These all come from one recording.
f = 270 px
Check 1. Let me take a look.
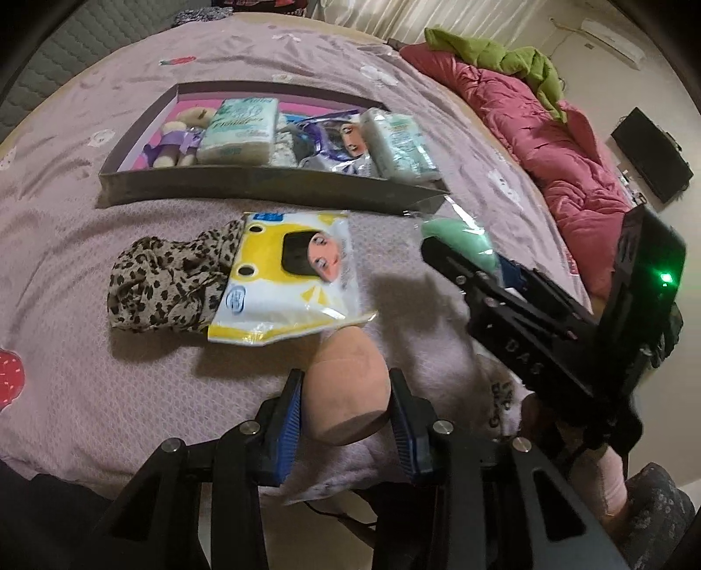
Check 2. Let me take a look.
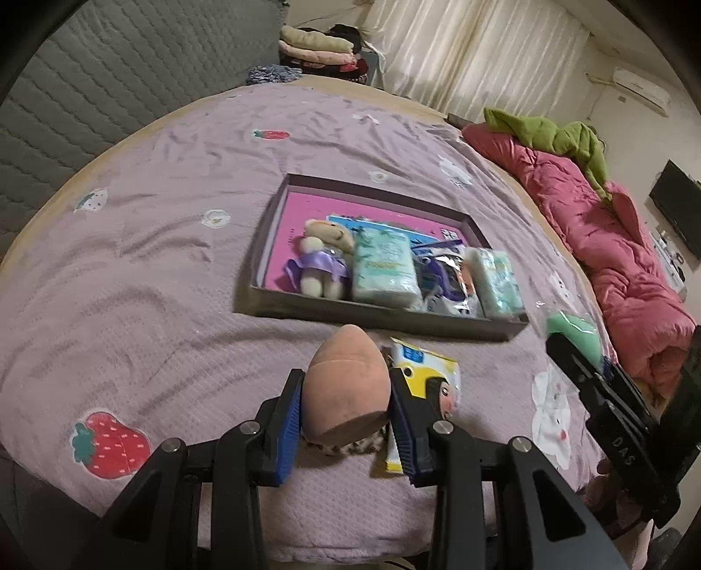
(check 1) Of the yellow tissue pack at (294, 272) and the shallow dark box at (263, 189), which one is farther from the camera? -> shallow dark box
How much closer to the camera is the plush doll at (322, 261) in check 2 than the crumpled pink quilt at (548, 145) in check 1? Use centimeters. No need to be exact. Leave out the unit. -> 30
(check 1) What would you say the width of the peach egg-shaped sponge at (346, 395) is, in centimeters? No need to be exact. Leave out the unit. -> 3
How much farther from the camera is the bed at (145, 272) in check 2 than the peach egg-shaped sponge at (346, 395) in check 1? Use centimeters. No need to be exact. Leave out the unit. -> 12
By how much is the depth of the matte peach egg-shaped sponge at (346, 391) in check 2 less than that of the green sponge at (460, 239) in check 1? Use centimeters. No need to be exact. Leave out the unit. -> 6
